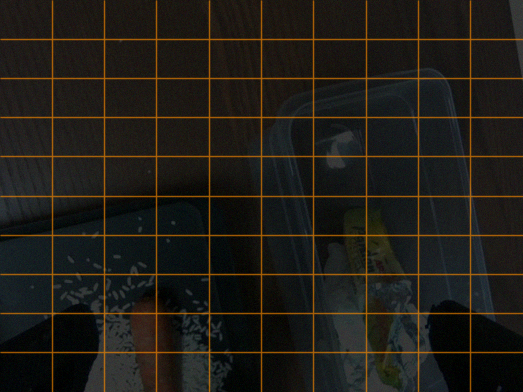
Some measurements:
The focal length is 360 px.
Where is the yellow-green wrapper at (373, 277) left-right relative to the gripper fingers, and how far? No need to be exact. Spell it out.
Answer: right ten centimetres
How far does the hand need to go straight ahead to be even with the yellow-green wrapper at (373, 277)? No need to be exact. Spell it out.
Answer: seventeen centimetres
